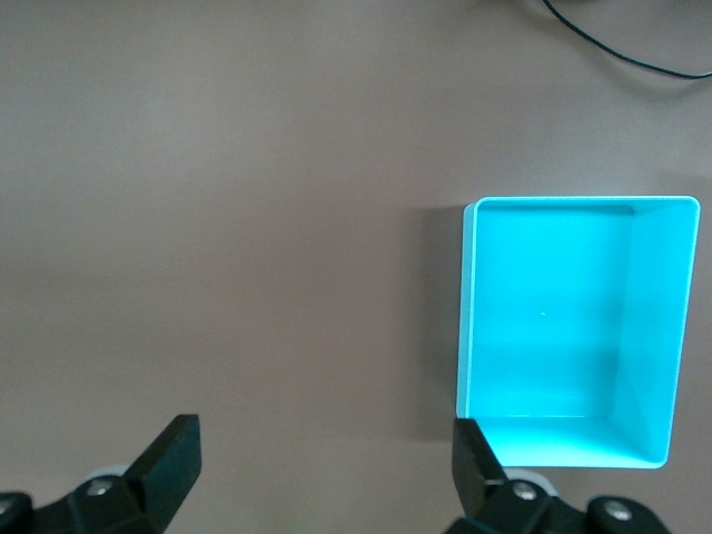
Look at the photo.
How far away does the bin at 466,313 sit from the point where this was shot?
53.9 centimeters.
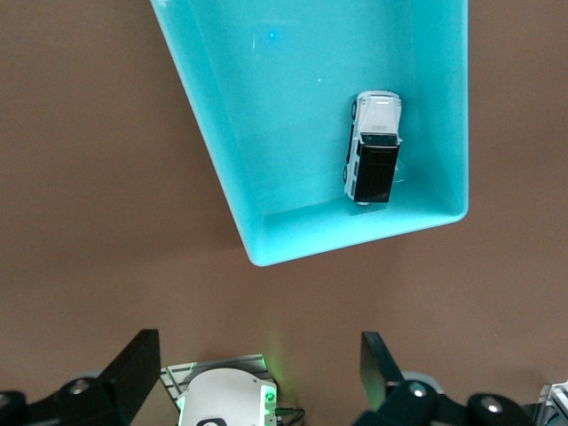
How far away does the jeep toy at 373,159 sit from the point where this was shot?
38.5 centimeters.
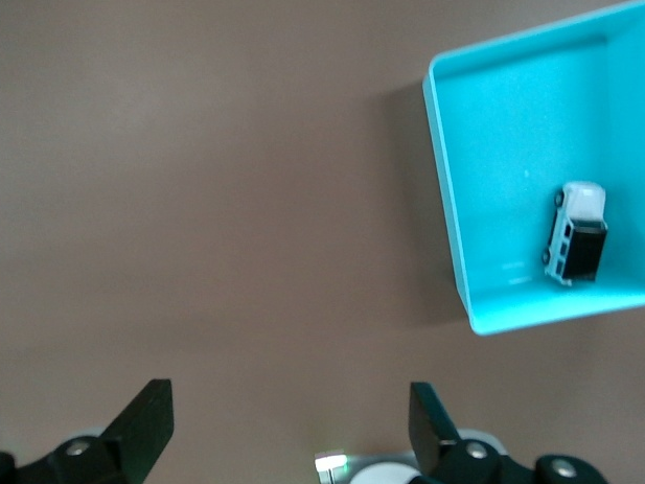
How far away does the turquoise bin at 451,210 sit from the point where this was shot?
48.9 centimeters.
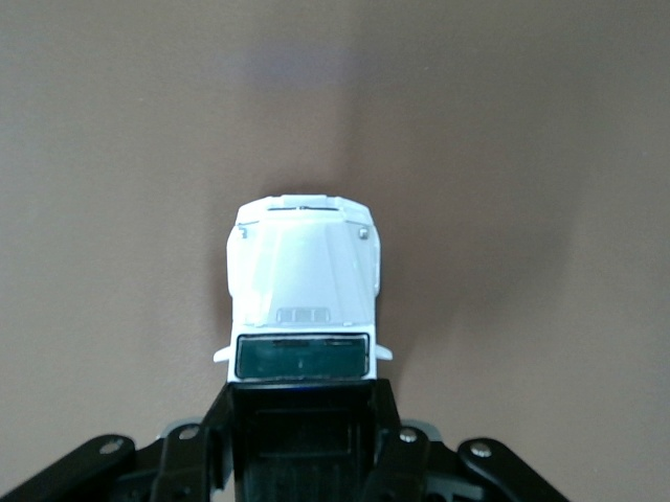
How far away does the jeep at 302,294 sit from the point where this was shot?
13.2 centimeters.
